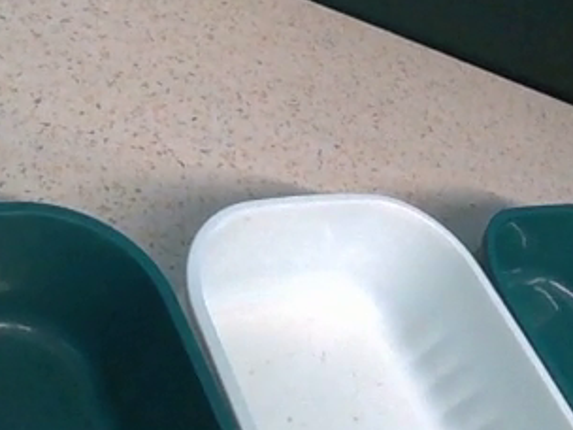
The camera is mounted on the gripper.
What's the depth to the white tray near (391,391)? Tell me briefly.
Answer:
Relative to the camera, the white tray near (391,391) sits at a depth of 14.7 inches.
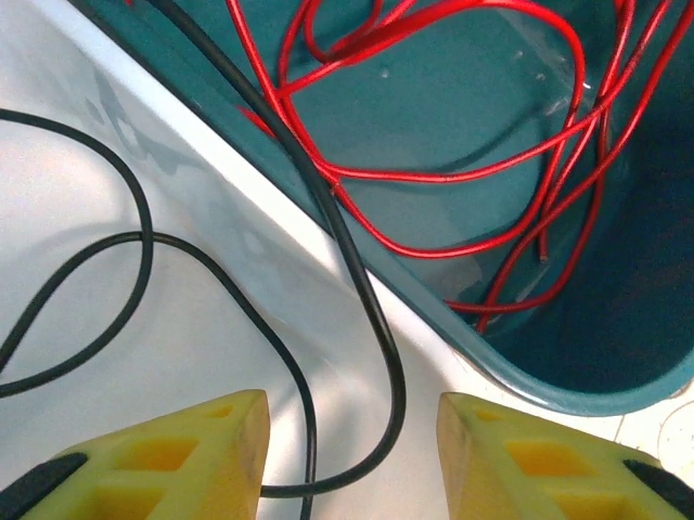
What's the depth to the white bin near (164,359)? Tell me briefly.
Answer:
Relative to the camera, the white bin near (164,359) sits at a depth of 5.3 inches.
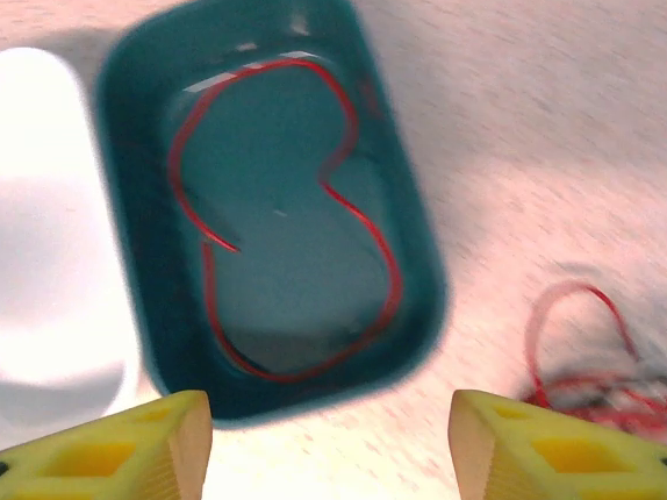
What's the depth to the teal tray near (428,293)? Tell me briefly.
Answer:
Relative to the camera, the teal tray near (428,293) sits at a depth of 9.6 inches.
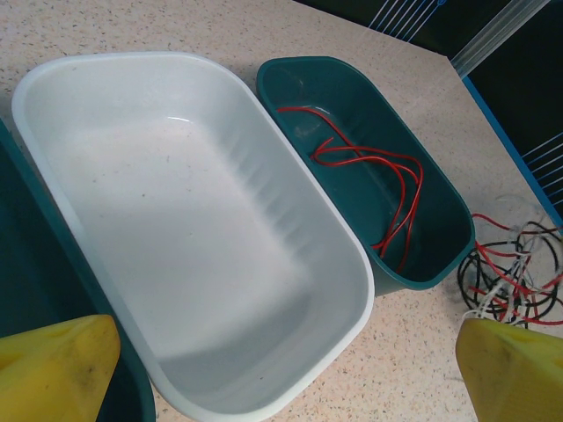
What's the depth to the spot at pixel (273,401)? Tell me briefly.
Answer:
Relative to the camera, the spot at pixel (273,401) sits at a depth of 6.7 inches.
